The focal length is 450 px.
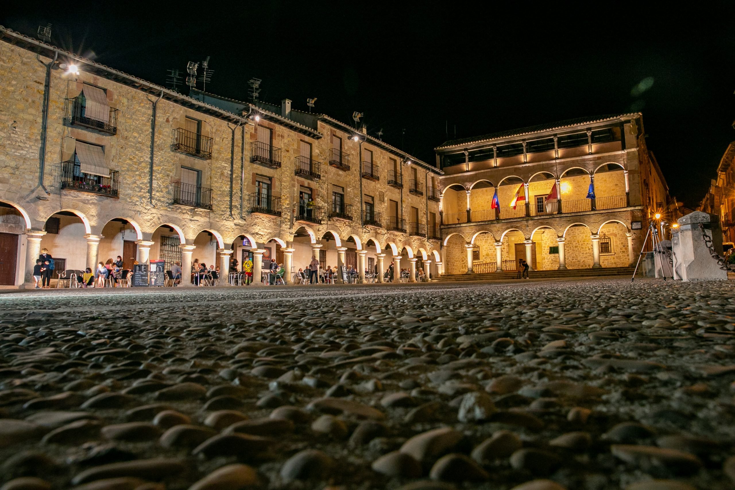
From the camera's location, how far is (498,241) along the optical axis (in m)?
31.6

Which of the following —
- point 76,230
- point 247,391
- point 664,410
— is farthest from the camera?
point 76,230

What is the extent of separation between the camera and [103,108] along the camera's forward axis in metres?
16.9

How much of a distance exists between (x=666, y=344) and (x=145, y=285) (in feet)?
60.9

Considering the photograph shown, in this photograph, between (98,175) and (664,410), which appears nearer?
(664,410)

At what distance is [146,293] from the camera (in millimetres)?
10625

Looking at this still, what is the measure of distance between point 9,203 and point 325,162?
14.5 metres

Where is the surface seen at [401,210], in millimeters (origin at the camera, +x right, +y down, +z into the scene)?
(2327, -2356, 30781)

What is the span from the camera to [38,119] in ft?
49.8

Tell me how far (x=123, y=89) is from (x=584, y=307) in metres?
18.7

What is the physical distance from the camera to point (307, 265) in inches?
1043

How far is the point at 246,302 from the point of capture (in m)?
6.12

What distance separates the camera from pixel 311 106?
87.4ft

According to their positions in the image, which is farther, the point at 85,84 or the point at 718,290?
the point at 85,84

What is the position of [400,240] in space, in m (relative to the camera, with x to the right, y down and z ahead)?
(2.19, -0.31, 30.53)

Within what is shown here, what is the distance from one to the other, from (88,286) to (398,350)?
17.6 meters

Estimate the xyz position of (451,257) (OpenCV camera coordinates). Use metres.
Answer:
(6.45, 0.93, 34.88)

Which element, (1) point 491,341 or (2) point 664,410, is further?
(1) point 491,341

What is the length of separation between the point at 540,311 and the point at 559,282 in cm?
1267

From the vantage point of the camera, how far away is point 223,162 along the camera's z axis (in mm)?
20797

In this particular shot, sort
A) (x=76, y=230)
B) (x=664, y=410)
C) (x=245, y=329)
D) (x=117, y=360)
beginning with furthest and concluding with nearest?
(x=76, y=230), (x=245, y=329), (x=117, y=360), (x=664, y=410)

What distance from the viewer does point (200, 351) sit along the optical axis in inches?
83.4

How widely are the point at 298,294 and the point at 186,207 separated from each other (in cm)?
1248
